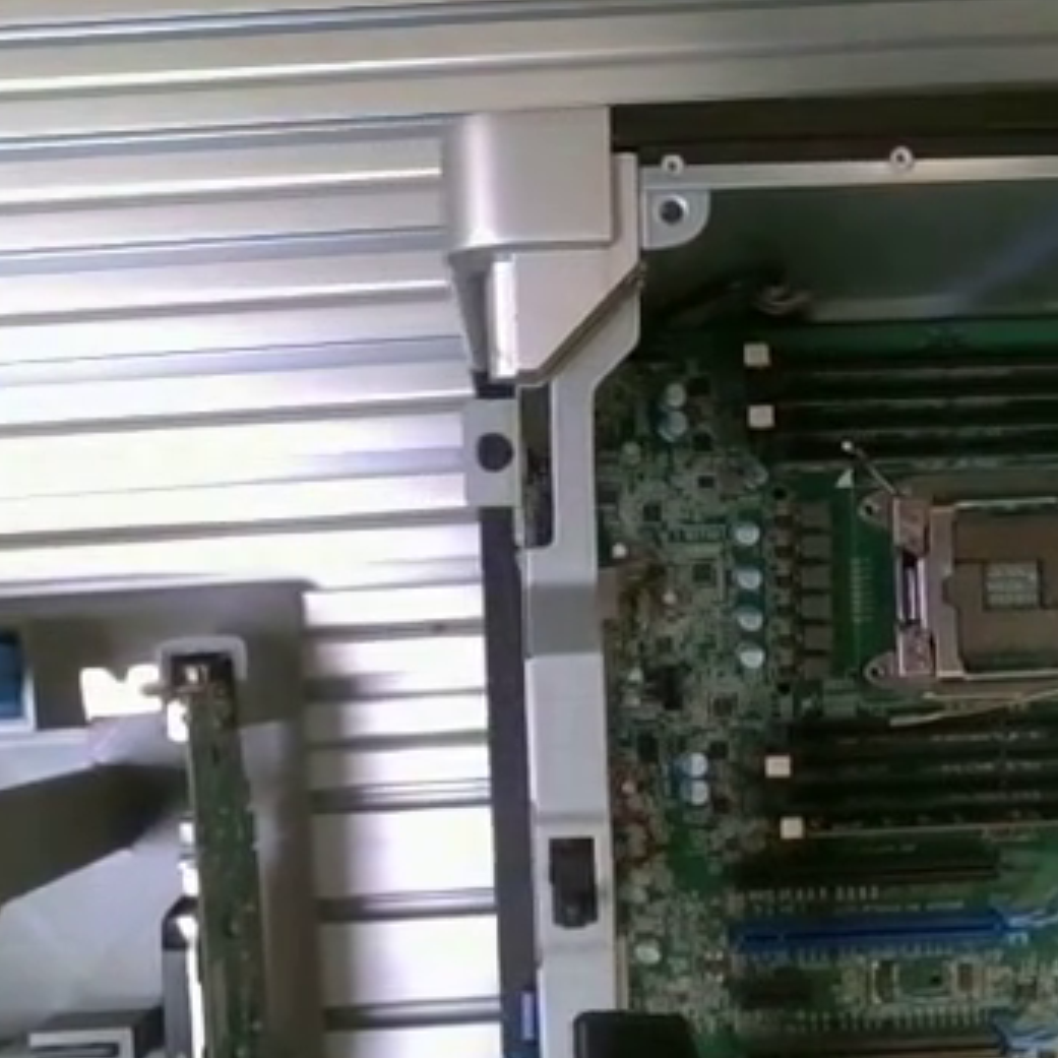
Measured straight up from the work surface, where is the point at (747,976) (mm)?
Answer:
19 millimeters.
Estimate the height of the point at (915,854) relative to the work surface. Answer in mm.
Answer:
19 millimeters.
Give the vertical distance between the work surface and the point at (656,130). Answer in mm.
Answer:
167 millimeters.
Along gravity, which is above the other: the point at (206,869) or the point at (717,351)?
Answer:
The point at (206,869).
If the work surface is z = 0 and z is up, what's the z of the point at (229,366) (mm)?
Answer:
0 millimeters.
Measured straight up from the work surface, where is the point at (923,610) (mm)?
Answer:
22 millimeters.
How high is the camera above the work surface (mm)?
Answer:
429 millimeters.
